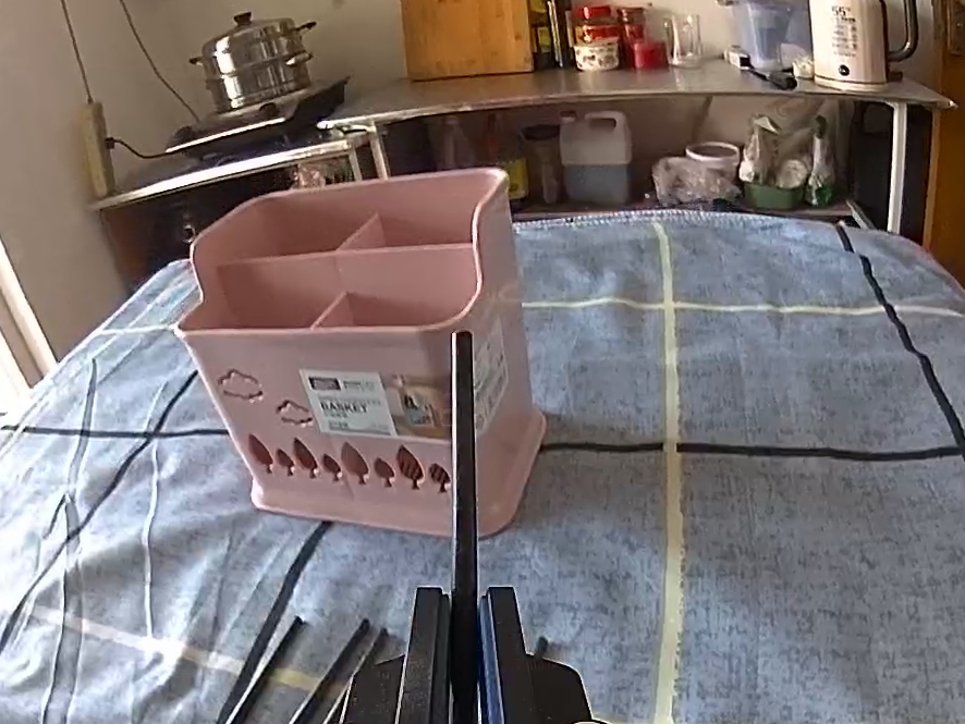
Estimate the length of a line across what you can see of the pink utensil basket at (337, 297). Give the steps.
True span ≈ 17.2 cm
Edge pixels: (335, 185), (381, 526)
Apparent span = √((381 - 335)² + (526 - 185)²) = 344 px
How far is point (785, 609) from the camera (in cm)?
23.0
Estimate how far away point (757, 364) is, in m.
0.354
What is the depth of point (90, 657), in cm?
27.8
